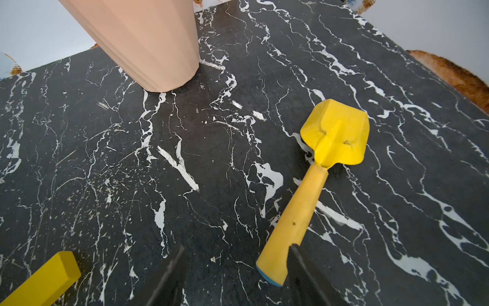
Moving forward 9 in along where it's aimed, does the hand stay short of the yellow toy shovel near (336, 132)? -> No.
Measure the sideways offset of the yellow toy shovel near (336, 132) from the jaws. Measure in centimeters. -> Right: 10.0 cm.
